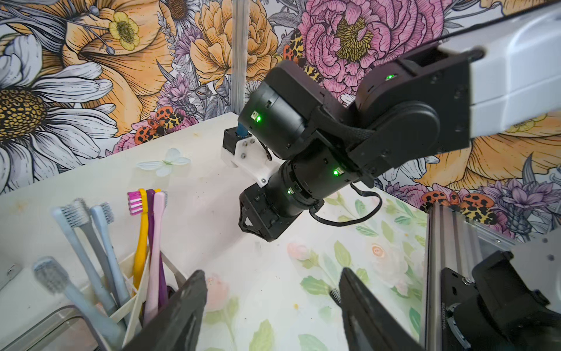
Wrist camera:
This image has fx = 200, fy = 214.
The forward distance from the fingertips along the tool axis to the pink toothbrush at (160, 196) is 103 millimetres.
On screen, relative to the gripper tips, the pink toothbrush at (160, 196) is higher.
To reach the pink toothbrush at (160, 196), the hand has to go left.
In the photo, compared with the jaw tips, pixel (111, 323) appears lower.
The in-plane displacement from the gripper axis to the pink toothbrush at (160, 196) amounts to 114 millimetres to the left and 24 millimetres down.
